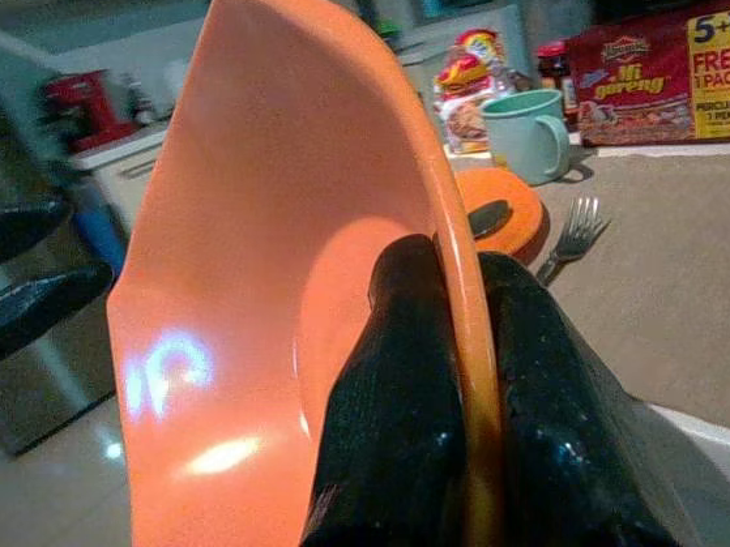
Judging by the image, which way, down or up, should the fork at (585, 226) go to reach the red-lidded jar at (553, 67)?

up

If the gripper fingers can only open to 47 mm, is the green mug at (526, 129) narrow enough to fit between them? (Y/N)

N

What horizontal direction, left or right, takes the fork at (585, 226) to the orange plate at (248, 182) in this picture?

left

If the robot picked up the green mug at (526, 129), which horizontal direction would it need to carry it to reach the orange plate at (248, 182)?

left

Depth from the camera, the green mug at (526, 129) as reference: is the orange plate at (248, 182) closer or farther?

closer

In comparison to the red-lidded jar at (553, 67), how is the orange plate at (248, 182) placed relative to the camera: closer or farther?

closer

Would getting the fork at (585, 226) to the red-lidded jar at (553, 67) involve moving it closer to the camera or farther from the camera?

farther

